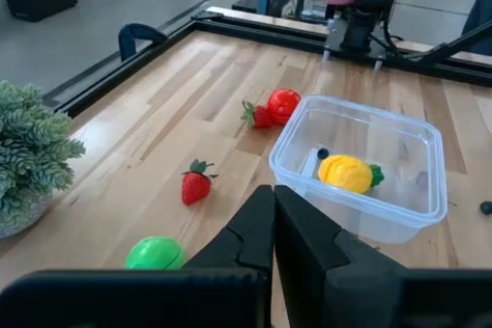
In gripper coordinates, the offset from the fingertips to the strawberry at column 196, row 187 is 7 cm to the left, 11 cm down and 23 cm forward.
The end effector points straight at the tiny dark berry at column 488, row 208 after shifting 27 cm to the right and 14 cm down.
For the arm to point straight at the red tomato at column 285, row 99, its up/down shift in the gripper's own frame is 5 cm down.
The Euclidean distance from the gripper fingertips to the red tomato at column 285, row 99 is 39 cm.
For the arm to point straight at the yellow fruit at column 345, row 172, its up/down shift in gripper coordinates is 10 cm down.
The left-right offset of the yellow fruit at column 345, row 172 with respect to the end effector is 10 cm to the right.
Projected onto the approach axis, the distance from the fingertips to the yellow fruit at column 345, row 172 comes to 24 cm.
